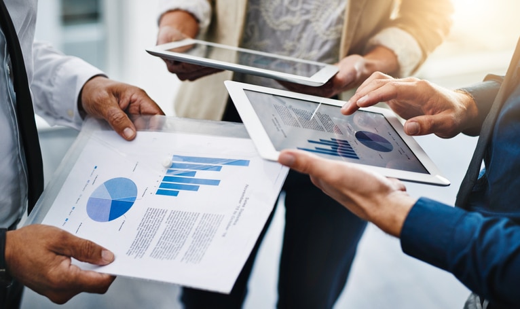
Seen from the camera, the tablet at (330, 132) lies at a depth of 73.6 cm.
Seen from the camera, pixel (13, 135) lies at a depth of 73.1 cm.
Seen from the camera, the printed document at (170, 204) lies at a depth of 72.0 cm.
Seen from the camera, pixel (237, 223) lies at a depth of 69.4 cm.
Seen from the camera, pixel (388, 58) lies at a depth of 94.4 cm.
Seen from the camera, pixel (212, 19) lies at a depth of 101.6 cm.
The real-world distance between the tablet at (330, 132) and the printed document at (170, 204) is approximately 18.5 cm.
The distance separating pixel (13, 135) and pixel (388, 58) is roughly 49.8 cm.
